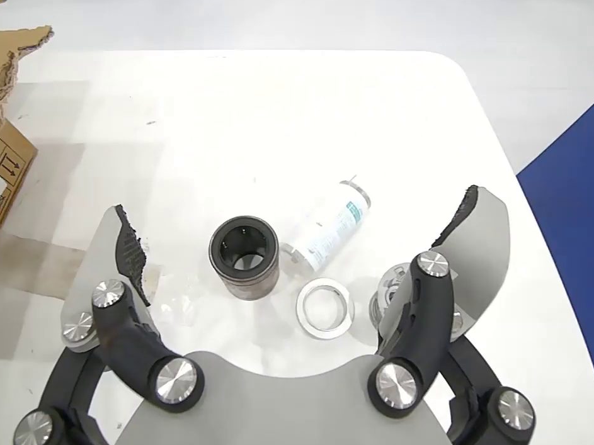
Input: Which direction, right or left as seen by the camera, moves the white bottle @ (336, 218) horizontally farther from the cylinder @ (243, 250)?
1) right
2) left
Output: 1) right
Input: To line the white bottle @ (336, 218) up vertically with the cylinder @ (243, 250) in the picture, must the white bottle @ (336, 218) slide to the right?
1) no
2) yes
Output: 1) no
